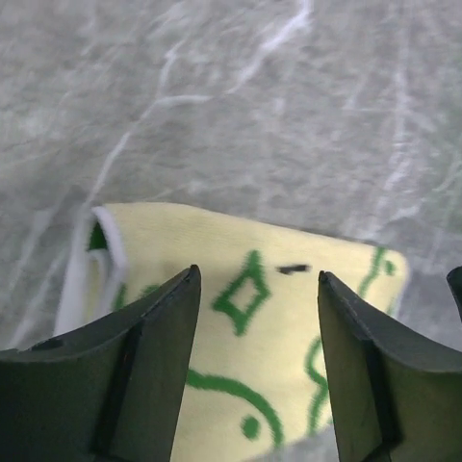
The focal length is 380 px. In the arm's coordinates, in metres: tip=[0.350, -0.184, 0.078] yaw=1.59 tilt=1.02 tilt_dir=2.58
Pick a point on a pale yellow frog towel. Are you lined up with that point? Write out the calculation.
Pale yellow frog towel: pixel (256, 392)
Going straight down, the gripper lands at: (197, 262)
Offset right in the picture ≈ 0.037 m
Offset up in the picture ≈ -0.079 m
Picture right, in the arm's axes = (cos(yaw), sin(yaw)) = (cos(1.59), sin(1.59)) = (-0.019, 1.000)
Picture up, in the arm's axes = (-sin(yaw), cos(yaw)) = (-1.000, -0.019)
Move = offset right × picture right + offset up × picture up = 0.037 × (-0.019, 1.000) + (-0.079) × (-1.000, -0.019) = (0.078, 0.039) m
New position = tip + move = (0.350, -0.184) + (0.078, 0.039) = (0.428, -0.145) m
Length of the move = √(0.078² + 0.039²) = 0.087 m
Lined up (within 0.02 m)? 0.087 ≥ 0.02, so no
